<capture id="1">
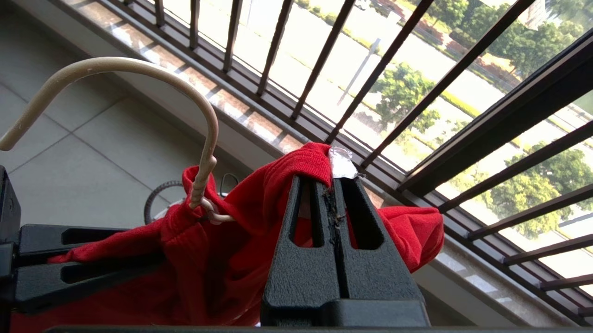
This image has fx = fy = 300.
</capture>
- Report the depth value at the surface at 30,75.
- Somewhere near 42.9 inches.
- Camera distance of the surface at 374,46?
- Approximately 27.3 inches.
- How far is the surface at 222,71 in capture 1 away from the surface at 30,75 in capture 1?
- About 30.1 inches.
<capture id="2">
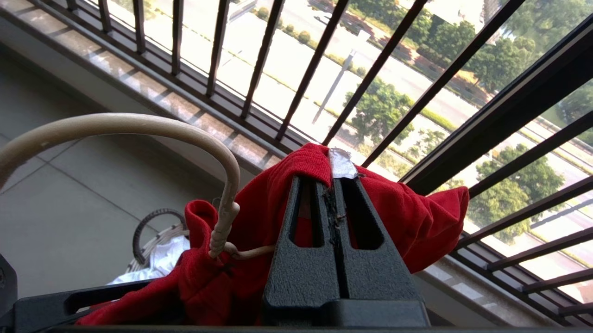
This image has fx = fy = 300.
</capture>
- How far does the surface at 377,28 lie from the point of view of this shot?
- About 25.3 inches from the camera.
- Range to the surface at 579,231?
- The surface at 579,231 sits about 29.6 inches away.
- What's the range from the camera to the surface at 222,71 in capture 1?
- Estimated at 36.4 inches.
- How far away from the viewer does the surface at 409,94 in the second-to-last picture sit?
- About 29.0 inches from the camera.
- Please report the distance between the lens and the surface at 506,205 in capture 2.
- 32.1 inches from the camera.
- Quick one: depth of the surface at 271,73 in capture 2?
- It's 33.1 inches away.
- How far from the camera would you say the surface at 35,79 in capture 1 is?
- 42.9 inches.
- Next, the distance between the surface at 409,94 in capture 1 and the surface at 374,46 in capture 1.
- About 5.7 inches.
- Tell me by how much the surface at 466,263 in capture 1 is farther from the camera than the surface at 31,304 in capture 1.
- Roughly 30.0 inches.
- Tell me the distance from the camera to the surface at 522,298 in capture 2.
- Its depth is about 36.2 inches.
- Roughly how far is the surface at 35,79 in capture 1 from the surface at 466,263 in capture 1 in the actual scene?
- 63.2 inches
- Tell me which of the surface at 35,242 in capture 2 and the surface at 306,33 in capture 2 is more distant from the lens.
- Farther: the surface at 35,242 in capture 2
